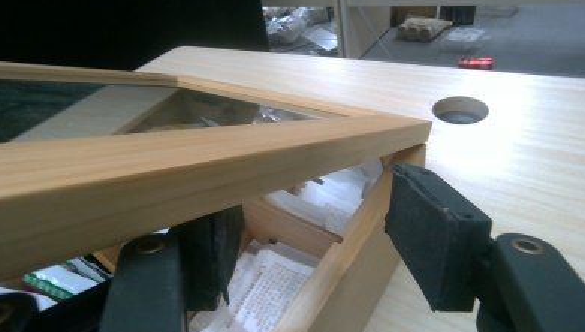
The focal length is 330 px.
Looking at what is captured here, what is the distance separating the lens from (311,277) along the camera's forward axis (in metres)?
0.14

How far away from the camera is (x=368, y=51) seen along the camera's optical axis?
1.82 meters

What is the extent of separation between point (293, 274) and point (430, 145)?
0.619ft

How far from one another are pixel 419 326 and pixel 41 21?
102.3 centimetres

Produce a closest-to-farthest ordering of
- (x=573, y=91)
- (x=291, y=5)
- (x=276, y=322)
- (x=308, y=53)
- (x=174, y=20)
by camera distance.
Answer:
(x=276, y=322)
(x=573, y=91)
(x=174, y=20)
(x=291, y=5)
(x=308, y=53)

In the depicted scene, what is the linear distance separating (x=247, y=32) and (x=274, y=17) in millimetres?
1078

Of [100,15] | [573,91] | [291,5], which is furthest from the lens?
[291,5]

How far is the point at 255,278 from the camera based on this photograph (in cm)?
17.5

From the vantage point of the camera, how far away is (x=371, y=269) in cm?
16.7

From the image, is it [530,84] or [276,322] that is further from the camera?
[530,84]

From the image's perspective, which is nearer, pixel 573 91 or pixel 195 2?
pixel 573 91

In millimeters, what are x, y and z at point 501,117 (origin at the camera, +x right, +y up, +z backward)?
(195, 45, -304)

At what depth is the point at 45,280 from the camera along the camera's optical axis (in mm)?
164

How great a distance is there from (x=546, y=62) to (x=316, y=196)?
5.702ft

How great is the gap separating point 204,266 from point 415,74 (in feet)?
1.25

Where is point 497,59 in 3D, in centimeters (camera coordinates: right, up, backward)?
(96.8, 50.6, -153.8)

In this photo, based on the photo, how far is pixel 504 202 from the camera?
235mm

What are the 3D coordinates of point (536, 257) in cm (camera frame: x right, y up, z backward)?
(4.7, -1.8, -6.4)

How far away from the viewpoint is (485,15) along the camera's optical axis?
190.6 cm

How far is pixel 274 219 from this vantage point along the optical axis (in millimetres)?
178

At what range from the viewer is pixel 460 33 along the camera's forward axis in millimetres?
1721

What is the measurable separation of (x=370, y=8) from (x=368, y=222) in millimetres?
1833

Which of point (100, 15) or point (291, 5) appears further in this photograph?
point (291, 5)
